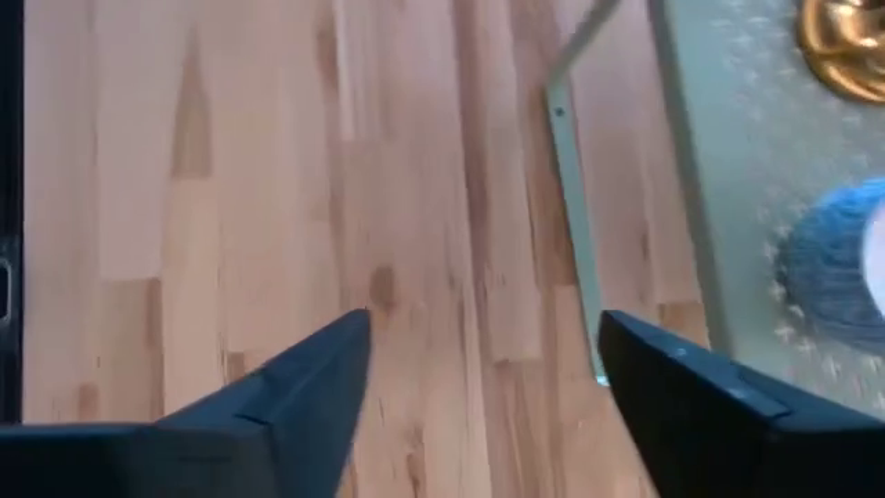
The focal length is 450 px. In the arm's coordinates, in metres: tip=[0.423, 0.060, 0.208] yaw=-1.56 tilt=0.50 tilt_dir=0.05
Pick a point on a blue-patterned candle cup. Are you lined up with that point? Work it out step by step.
Blue-patterned candle cup: pixel (831, 260)
Going straight down, the gripper lands at: (473, 318)
Error right in the picture ≈ 0.115 m
Error up in the picture ≈ 0.021 m
Picture right, in the arm's axes = (cos(yaw), sin(yaw)) = (cos(-1.56), sin(-1.56)) = (0.011, -1.000)
Picture up, in the arm's axes = (-sin(yaw), cos(yaw)) = (1.000, 0.011)
Move = error right × picture right + error up × picture up = 0.115 × (0.011, -1.000) + 0.021 × (1.000, 0.011) = (0.022, -0.115) m
Goal = tip + move = (0.423, 0.060) + (0.022, -0.115) = (0.445, -0.055) m
Length of the move = √(0.022² + (-0.115)²) = 0.117 m
Lined up (within 0.02 m)? 0.117 ≥ 0.02, so no
